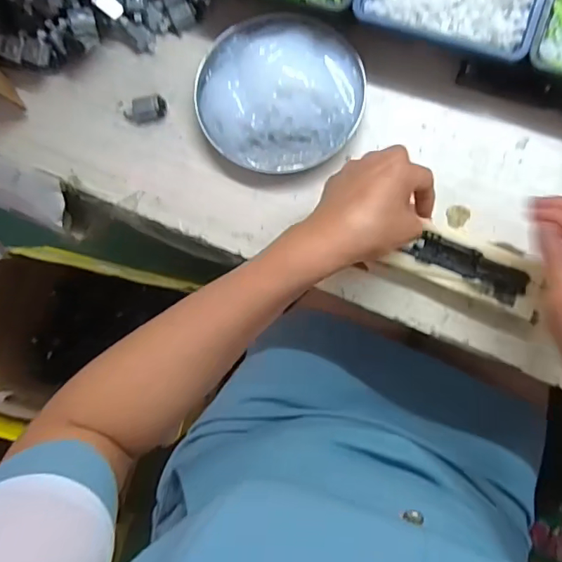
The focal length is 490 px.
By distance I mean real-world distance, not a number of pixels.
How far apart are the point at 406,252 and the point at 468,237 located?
6.2cm

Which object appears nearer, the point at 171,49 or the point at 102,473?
the point at 102,473

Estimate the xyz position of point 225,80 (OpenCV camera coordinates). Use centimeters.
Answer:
(-4.7, -17.7, 41.4)

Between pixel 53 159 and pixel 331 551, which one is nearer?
pixel 331 551

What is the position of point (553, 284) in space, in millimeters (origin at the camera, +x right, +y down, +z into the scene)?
(176, 0, 302)

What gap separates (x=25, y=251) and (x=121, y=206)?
0.37 m

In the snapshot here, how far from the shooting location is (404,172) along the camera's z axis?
0.31m

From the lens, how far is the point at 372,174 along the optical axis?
0.31 metres

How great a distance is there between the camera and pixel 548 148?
39.3cm

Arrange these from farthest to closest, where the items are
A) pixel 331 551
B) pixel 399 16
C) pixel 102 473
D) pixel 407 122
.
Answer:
pixel 407 122 → pixel 399 16 → pixel 102 473 → pixel 331 551

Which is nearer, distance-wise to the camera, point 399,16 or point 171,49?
point 399,16

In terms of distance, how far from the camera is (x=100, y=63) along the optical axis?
17.79 inches

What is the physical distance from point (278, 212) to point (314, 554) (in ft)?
0.85

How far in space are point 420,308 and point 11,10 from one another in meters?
0.43

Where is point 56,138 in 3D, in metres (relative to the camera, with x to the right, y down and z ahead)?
(-0.198, -0.133, 0.450)

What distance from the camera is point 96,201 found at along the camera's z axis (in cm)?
44.4

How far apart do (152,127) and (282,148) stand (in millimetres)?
120

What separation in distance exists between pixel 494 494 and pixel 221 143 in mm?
424

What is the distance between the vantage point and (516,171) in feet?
1.29

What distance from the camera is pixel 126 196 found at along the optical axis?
17.13 inches

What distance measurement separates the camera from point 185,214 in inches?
16.96

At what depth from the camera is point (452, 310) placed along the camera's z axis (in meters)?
0.40

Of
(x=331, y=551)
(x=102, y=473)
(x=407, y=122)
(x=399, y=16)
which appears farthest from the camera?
(x=407, y=122)
